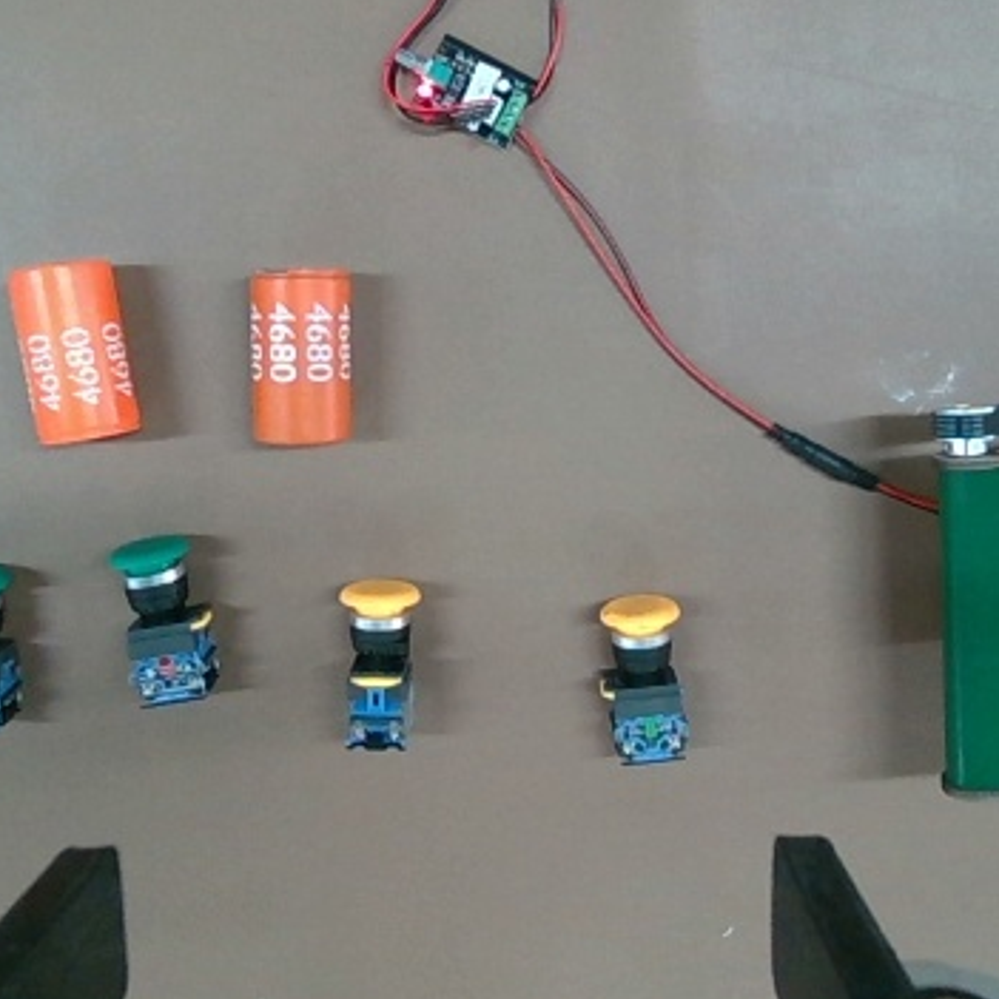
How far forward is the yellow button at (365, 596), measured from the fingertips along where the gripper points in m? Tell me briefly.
Something like 0.367 metres.
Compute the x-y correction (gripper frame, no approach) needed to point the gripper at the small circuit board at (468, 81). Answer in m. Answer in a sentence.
It's 0.017 metres left and 0.203 metres up in the gripper's frame.
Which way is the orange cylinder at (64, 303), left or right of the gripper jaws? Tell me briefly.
From what I can see, left.
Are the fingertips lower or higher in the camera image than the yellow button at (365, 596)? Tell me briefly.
The fingertips are lower in the camera image.
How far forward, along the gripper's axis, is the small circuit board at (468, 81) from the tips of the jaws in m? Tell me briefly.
0.371 metres along the approach axis.
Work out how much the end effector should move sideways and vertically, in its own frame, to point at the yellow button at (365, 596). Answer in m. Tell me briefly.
Go 0.067 metres left and 0.040 metres down.
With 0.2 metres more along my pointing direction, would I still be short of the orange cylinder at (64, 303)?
Yes.
